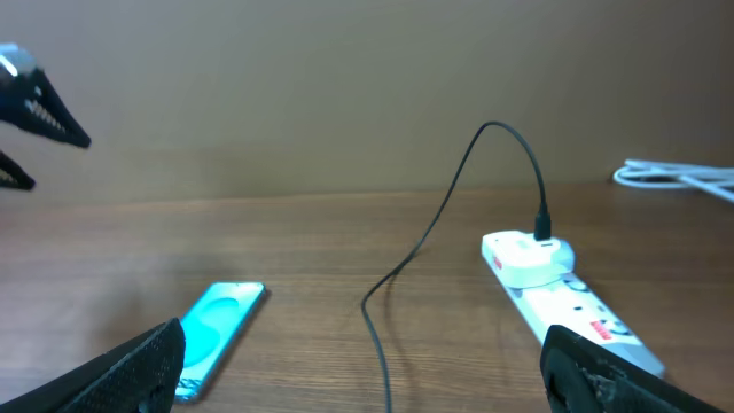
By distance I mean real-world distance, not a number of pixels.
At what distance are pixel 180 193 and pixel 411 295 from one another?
50.6 cm

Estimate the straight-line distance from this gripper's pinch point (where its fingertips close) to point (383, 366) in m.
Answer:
0.239

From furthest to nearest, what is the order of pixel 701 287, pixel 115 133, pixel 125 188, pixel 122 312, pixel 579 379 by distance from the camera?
pixel 125 188 → pixel 115 133 → pixel 122 312 → pixel 701 287 → pixel 579 379

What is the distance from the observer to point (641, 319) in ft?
1.092

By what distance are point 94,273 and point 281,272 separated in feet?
0.851

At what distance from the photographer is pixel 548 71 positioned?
0.543 metres

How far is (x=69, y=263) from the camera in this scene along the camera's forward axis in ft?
1.704

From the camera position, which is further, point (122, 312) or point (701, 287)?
point (122, 312)

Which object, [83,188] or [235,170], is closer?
[235,170]

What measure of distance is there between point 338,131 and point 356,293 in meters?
0.303

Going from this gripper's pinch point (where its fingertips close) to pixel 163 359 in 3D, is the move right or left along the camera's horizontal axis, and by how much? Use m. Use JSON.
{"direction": "left", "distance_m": 0.046}

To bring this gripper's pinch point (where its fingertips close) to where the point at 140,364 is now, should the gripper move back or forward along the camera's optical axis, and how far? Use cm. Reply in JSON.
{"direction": "back", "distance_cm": 1.9}

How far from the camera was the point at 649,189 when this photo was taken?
1.828 ft

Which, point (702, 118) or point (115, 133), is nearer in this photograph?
point (702, 118)

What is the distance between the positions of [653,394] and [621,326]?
0.977 feet

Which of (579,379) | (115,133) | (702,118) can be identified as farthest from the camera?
(115,133)

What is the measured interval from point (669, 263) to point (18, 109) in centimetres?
65.4

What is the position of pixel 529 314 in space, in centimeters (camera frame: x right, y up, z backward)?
(15.1, -9.9, -33.6)

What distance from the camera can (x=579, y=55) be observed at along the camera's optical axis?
1.739 feet

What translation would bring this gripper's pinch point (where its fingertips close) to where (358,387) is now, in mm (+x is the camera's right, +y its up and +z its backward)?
(-4, -111, -203)

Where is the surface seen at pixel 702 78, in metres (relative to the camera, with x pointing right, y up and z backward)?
(0.483, 0.181, -0.525)

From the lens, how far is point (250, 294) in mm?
405

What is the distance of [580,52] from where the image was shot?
52.8 centimetres

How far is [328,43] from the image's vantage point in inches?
21.82

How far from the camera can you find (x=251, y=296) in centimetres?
40.0

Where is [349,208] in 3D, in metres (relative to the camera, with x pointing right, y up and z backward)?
(-0.023, -0.004, -0.594)

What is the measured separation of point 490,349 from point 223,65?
1.788ft
